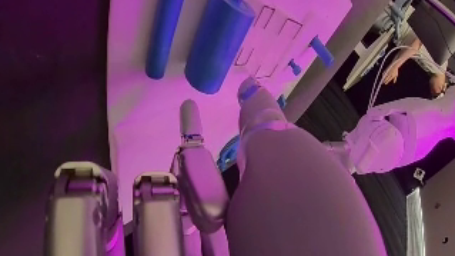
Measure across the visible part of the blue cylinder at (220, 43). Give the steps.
Real size ≈ 3.1 cm
Edges: (197, 32), (237, 51)
Size in pixels = √((237 − 197)² + (51 − 32)²) = 44 px
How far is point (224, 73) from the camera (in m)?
0.140
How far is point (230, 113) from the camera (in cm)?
28.8
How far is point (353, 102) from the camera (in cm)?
234.4
